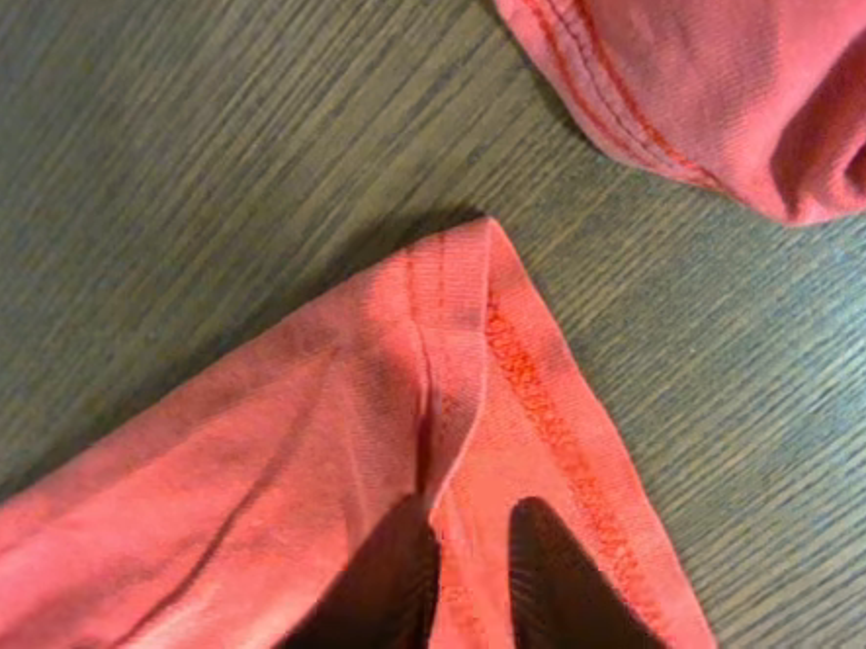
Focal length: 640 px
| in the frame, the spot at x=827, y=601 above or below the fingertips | Below |
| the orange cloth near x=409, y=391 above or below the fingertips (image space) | Above |
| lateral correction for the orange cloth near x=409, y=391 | Left |
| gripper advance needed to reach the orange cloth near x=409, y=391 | 3.5 cm |
